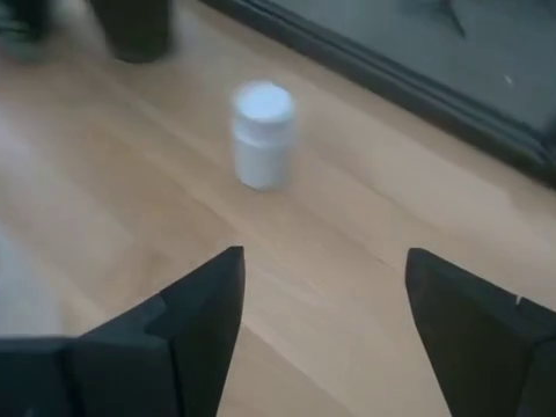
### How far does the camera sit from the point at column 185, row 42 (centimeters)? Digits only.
39.9

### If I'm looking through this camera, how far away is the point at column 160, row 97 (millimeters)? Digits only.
347

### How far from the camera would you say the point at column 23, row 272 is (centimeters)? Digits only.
24.5

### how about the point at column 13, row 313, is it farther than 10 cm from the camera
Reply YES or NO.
YES

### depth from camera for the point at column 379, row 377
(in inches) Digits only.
8.5

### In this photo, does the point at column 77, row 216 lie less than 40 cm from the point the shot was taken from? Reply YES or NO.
YES

